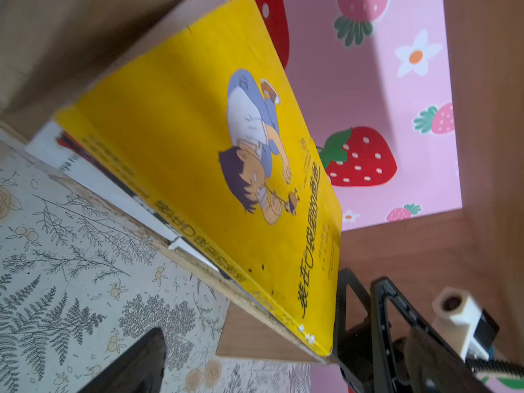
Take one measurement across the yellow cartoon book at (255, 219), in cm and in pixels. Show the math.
Actual span ≈ 21.2 cm
Edges: (150, 51), (332, 342)
Apparent span = √((332 - 150)² + (342 - 51)²) = 343 px
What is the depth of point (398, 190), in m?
0.597
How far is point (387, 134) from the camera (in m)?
0.476
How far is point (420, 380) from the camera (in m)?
0.084
